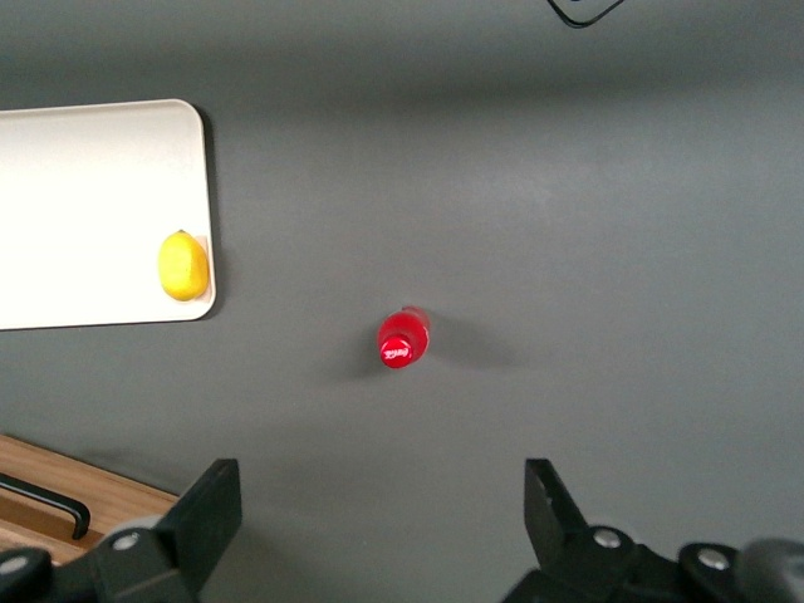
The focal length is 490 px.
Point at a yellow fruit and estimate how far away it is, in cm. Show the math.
Position in the image: (182, 256)
Opposite edges: (183, 231), (183, 300)
Size in the image = 300 − 231 = 69 px
True size ≈ 8.2 cm
Distance from the camera = focal length × true size / size in the image = 490 × 8.2 / 69 = 58.2 cm
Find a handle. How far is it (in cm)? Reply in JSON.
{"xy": [52, 499], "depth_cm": 50.9}
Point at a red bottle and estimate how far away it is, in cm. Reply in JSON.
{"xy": [403, 338], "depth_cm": 43.4}
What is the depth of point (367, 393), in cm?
61.2
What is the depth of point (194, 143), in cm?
59.4
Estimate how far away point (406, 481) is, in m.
0.619
